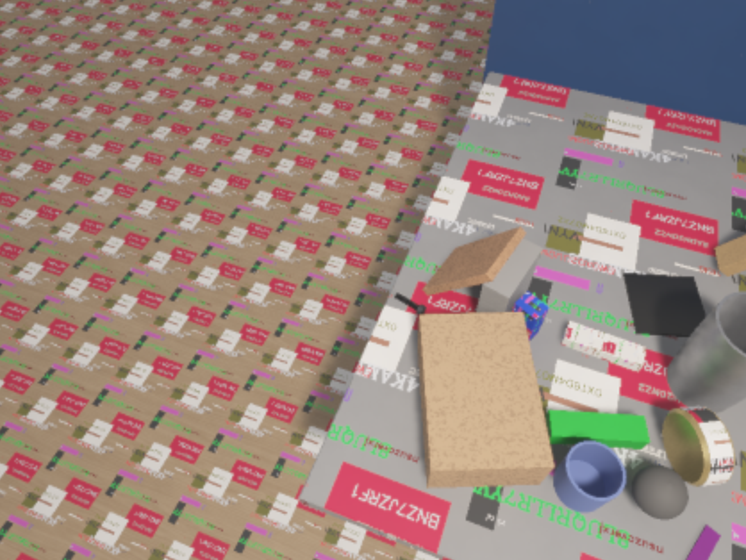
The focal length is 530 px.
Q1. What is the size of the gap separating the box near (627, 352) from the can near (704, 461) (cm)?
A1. 7 cm

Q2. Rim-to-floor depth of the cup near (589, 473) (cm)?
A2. 6 cm

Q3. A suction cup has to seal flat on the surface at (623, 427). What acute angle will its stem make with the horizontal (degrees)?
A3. 90 deg

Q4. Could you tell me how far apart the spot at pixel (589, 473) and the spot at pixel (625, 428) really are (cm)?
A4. 7 cm

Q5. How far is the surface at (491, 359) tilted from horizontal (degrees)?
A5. 0 deg

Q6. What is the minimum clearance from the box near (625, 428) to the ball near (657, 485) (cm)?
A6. 3 cm

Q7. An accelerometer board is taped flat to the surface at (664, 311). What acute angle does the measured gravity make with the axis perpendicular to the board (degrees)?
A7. 0 deg

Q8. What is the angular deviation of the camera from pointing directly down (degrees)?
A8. 35 deg

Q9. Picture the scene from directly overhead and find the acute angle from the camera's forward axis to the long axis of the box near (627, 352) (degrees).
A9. 63 deg

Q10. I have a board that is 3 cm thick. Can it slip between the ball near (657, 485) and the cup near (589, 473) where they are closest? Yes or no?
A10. no

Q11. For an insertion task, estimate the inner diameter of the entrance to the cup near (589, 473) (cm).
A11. 6 cm

